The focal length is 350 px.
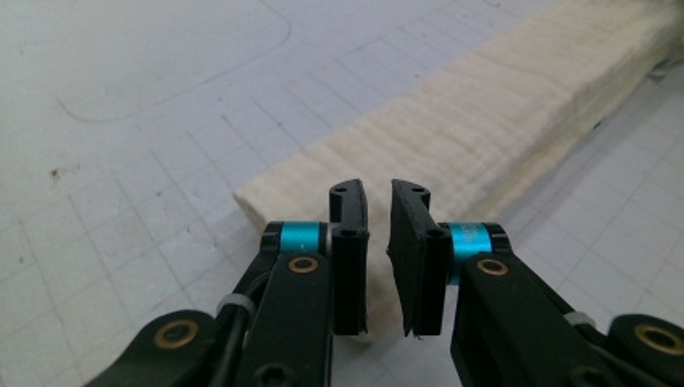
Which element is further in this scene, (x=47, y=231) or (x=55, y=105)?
(x=55, y=105)

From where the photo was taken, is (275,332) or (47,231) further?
(47,231)

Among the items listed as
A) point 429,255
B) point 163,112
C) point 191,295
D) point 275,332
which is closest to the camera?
point 275,332

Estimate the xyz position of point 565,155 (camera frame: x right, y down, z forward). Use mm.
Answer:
(114, -19, 178)

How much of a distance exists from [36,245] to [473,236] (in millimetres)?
166

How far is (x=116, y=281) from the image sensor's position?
0.13 meters

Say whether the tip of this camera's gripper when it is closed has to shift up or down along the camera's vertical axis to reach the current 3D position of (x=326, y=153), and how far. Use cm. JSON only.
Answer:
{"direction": "up", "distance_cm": 2.6}

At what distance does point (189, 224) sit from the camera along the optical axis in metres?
0.15

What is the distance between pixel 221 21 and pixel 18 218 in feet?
0.54

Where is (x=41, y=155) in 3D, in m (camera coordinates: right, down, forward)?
(-0.146, -0.018, 0.168)

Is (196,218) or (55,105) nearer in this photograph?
(196,218)

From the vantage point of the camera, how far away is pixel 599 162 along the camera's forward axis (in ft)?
0.58

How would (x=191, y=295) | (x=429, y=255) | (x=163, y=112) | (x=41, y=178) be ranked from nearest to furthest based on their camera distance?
(x=429, y=255), (x=191, y=295), (x=41, y=178), (x=163, y=112)

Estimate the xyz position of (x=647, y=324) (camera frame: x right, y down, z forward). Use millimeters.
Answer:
(49, 21, 56)

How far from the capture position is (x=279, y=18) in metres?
0.24

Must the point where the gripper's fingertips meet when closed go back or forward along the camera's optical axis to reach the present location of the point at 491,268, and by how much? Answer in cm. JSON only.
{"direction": "back", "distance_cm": 4.2}

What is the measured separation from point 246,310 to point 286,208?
0.08 metres

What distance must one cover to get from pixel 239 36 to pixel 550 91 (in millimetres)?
188

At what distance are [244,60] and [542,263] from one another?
194 mm

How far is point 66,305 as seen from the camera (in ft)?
0.42

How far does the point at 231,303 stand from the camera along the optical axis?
6.3cm

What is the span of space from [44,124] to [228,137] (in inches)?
3.78

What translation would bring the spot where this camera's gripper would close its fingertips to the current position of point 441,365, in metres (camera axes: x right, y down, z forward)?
(0.025, 0.053, 0.008)

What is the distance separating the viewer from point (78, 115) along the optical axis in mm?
184

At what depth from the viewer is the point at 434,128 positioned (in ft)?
0.56

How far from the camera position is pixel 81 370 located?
117 millimetres

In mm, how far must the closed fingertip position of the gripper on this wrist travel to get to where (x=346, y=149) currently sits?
60
